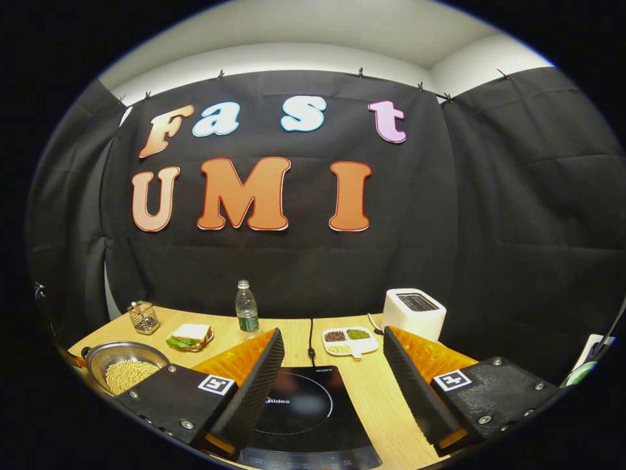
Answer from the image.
Estimate how far from the lens the spot at pixel column 264, row 96 is.
A: 178.3 cm
B: 72.8 cm
C: 113.9 cm
-> B
From this vantage point, how far off is the spot at pixel column 340, row 275?
A: 37.4 cm
B: 80.8 cm
-> B
What distance separates the spot at pixel column 155, row 204 from the camera?
A: 71.2 cm
B: 104.0 cm
-> A
Find the distance between the spot at pixel column 363, row 209 and the camera.
A: 80.1 cm
B: 171.2 cm
-> A
